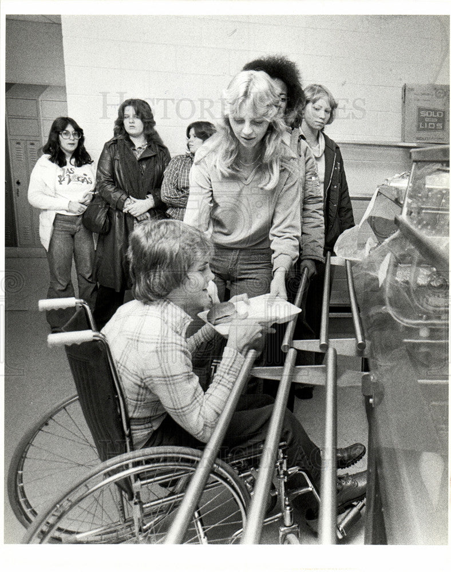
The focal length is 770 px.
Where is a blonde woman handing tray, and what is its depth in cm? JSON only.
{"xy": [247, 191], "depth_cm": 279.2}
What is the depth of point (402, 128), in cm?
412.0
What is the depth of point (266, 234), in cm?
285.3
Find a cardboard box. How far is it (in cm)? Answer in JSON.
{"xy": [425, 113], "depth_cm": 390.5}
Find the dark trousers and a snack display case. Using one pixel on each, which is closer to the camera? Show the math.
Dark trousers: pixel (249, 433), depth ≈ 249.6 cm
Snack display case: pixel (410, 363), depth ≈ 224.0 cm
Compare the depths: 224.0 < 249.6
Answer: snack display case
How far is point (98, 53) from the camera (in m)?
3.550
